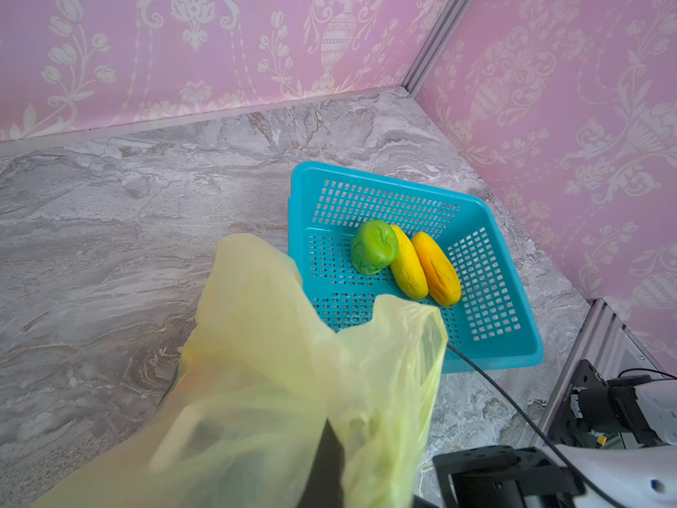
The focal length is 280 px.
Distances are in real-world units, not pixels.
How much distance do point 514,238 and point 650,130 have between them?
295 mm

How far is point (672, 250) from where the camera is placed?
0.557 meters

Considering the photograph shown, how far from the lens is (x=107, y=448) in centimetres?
28.1

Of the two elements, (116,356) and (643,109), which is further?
(643,109)

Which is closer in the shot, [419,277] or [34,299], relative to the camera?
[34,299]

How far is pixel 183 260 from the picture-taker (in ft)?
1.243

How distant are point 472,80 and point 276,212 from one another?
0.621 meters

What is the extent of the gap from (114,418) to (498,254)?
53.7 centimetres

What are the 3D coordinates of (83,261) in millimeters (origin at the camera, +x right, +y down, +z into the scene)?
(-295, 8, 341)

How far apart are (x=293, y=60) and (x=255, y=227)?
32.5 centimetres

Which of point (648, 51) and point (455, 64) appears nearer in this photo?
point (648, 51)

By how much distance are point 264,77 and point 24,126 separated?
345mm

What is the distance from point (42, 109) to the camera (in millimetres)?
381

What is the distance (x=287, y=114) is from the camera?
1.876ft

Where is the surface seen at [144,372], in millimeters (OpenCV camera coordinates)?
(-207, 118, 315)

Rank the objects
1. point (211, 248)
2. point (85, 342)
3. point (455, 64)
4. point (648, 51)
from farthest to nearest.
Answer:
point (455, 64) > point (648, 51) > point (211, 248) > point (85, 342)

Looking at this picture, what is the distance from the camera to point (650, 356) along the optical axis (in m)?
0.646

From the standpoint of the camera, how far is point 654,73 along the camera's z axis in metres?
0.489

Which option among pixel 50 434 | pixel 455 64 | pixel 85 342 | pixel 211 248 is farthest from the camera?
pixel 455 64

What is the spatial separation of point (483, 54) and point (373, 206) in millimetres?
527

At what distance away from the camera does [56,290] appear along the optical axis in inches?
12.61

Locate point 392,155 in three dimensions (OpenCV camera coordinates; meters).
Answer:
(0.123, -0.207, 0.635)

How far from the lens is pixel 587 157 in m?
0.601
